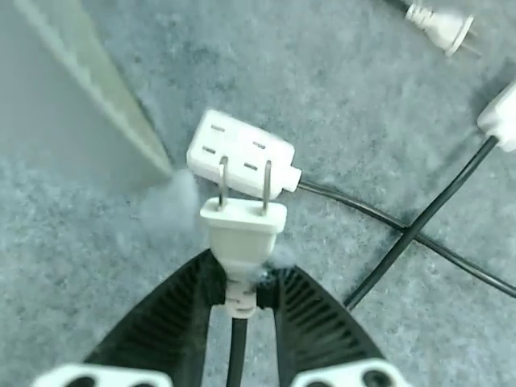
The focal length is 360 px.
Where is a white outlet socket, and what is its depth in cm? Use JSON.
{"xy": [240, 154], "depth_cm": 17.4}
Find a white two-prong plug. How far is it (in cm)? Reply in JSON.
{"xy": [243, 228], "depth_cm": 9.8}
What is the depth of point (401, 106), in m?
0.21
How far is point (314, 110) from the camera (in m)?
0.20
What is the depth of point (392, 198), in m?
0.20
